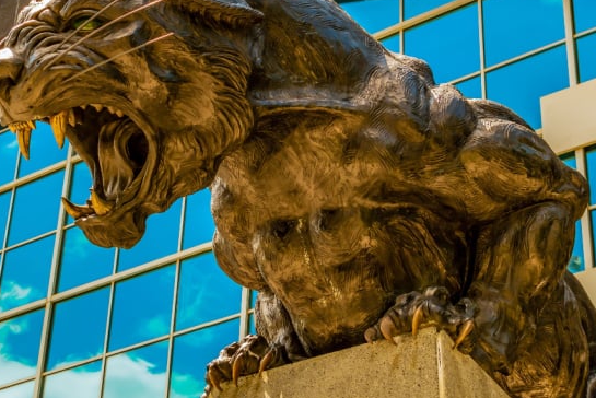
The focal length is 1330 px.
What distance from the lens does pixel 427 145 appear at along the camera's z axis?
5.48m

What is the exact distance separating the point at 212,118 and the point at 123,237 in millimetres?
599

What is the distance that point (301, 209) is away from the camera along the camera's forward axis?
5508 millimetres

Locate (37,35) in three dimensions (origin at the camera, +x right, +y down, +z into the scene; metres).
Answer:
(-1.00, -0.63, 5.08)

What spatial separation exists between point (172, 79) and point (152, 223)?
10.8 metres

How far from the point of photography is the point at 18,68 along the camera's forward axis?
4.99m

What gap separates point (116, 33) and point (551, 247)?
6.69ft

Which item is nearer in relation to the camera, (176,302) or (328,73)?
(328,73)

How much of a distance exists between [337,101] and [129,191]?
36.4 inches

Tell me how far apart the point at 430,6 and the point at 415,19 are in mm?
225

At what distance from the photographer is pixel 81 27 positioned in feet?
16.9

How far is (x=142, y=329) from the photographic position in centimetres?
1537

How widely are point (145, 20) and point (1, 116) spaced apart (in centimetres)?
67

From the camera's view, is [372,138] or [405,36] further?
[405,36]

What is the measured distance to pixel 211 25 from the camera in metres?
5.26

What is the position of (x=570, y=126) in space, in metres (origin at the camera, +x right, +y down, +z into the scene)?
(2.58, -0.69, 12.64)

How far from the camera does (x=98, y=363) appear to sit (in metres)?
15.6

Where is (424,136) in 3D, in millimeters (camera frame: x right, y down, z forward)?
(521, -258, 5463)

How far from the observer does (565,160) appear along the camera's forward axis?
12674 millimetres

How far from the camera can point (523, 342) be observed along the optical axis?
18.8ft

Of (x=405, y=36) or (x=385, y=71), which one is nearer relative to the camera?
(x=385, y=71)

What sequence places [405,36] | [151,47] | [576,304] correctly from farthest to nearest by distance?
[405,36], [576,304], [151,47]

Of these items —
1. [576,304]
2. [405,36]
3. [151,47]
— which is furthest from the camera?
[405,36]
